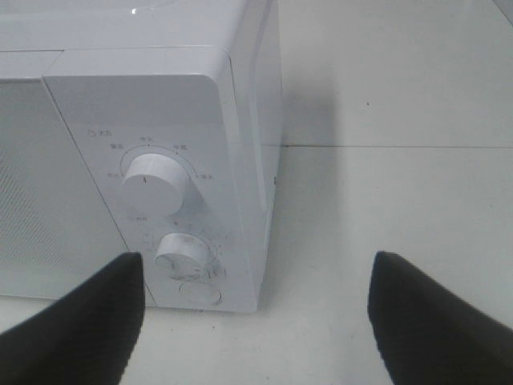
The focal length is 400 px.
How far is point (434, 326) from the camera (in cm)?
8.5
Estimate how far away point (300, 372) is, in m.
0.334
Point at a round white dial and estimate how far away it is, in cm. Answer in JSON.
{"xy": [155, 182], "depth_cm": 23.0}
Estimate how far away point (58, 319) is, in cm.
8.0
